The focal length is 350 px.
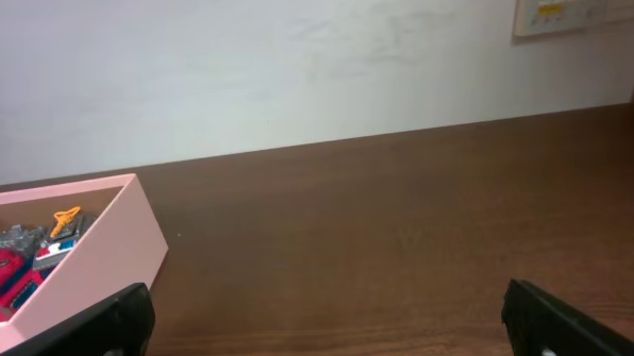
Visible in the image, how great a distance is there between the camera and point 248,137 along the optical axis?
0.62m

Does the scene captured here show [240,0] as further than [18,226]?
Yes

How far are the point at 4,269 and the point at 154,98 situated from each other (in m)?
0.35

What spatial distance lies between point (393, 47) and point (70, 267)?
508mm

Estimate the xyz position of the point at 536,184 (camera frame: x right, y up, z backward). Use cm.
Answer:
(27.4, -0.8, -42.5)

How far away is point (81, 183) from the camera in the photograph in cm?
36.4

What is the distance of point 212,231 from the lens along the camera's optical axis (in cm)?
43.2

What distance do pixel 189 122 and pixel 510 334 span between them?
23.72 inches

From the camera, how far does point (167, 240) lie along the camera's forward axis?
16.84 inches

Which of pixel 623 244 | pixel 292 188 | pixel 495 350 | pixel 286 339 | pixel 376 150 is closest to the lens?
pixel 495 350

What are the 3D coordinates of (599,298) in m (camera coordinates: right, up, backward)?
(0.230, -0.098, -0.278)

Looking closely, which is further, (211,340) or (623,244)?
(623,244)

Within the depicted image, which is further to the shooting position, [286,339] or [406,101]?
[406,101]

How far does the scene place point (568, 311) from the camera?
71 mm

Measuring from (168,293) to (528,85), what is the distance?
62.8 cm

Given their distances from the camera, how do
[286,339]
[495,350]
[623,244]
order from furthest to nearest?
[623,244]
[286,339]
[495,350]

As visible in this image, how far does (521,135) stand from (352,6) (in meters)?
0.34

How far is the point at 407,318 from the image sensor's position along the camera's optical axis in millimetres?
286

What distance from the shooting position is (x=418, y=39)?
0.55m

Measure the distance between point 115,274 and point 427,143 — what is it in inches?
18.32

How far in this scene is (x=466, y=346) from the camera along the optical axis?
25.8 centimetres

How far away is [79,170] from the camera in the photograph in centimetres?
64.7

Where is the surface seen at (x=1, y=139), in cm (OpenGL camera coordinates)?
(-56.4, 6.8, -61.4)
